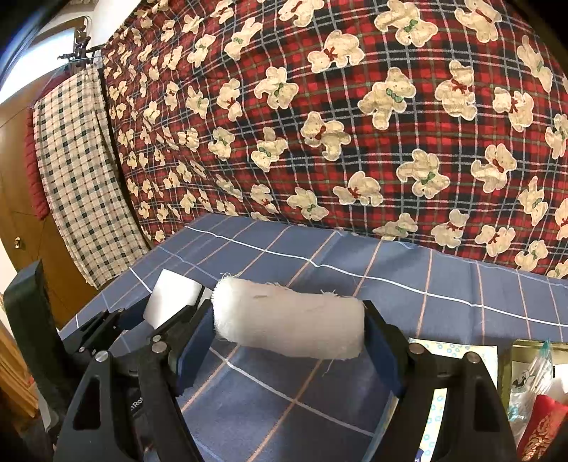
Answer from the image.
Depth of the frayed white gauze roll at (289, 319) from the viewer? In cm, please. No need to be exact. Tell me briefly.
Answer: 10 centimetres from the camera.
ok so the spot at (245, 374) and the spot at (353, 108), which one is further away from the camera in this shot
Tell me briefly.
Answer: the spot at (353, 108)
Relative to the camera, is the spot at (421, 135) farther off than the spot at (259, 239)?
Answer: no
